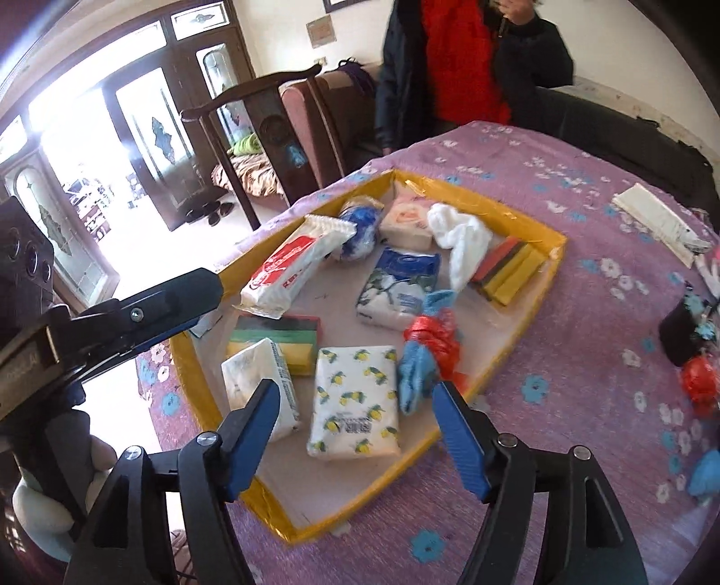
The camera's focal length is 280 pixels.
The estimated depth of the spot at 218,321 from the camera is 26.1cm.
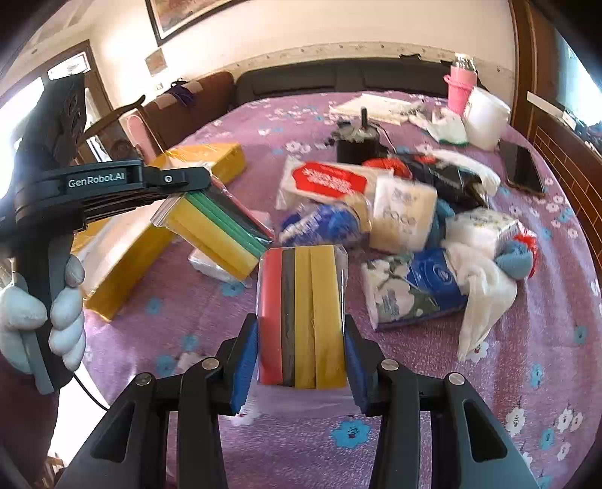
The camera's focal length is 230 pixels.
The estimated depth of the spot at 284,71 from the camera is 125.1cm.
